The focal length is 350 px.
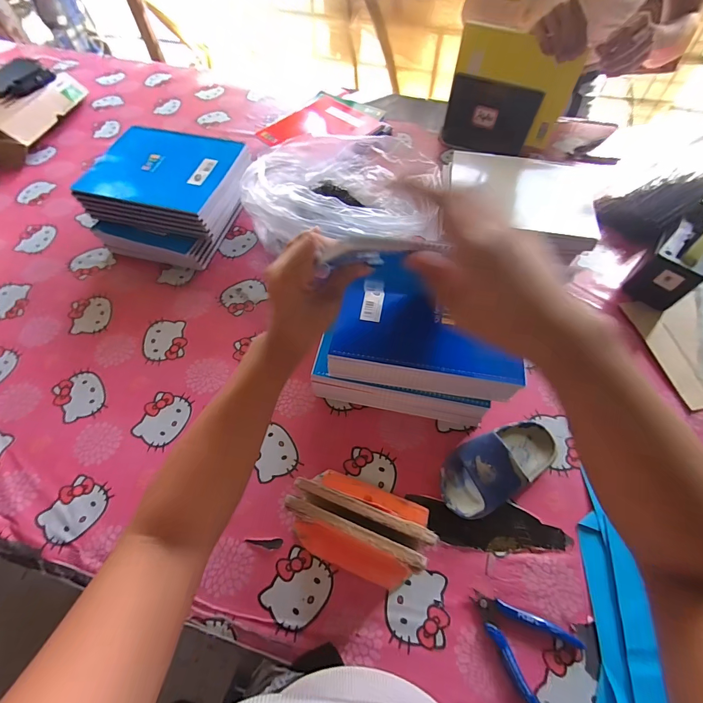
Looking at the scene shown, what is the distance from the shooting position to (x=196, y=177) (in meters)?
0.625

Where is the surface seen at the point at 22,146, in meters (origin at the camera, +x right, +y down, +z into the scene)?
(-0.776, -0.484, 0.828)

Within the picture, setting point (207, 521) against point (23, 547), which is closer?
point (207, 521)

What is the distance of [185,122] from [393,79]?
0.981 m

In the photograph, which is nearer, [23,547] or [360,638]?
[360,638]

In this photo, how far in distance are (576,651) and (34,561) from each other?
66.0 centimetres

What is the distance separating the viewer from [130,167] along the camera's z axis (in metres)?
0.637

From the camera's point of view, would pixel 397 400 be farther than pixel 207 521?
Yes

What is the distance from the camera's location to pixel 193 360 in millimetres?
584

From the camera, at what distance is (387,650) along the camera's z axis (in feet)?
1.296

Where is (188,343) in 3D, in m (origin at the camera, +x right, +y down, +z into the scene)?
(-0.279, -0.014, 0.601)

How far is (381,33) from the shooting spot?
1349 mm

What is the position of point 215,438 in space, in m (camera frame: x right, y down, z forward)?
(-0.118, 0.075, 0.304)

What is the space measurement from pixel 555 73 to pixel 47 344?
1100 millimetres

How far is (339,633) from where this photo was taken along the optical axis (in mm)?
404

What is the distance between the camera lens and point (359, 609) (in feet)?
1.363

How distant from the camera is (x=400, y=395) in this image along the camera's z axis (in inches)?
21.34

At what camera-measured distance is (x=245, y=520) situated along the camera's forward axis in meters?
0.463

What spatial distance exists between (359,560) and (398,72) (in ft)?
5.811

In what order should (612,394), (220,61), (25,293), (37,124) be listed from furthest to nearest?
(220,61), (37,124), (25,293), (612,394)

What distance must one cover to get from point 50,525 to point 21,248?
0.566 meters

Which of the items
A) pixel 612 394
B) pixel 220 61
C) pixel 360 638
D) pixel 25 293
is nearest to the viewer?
pixel 612 394

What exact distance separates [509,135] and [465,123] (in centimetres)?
11.0
